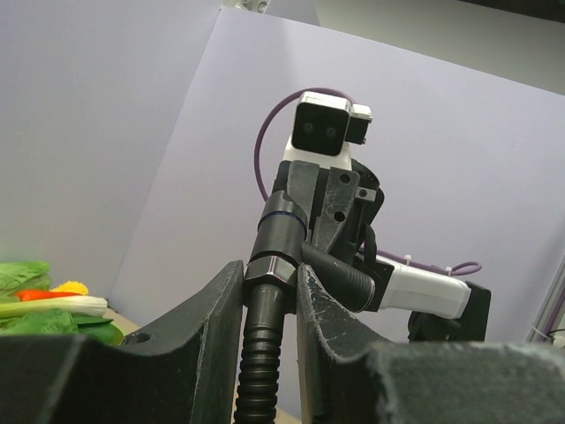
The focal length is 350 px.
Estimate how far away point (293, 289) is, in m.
0.136
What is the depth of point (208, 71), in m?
0.975
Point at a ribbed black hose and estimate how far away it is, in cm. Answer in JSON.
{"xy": [256, 402], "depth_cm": 10.5}
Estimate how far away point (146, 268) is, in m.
1.001
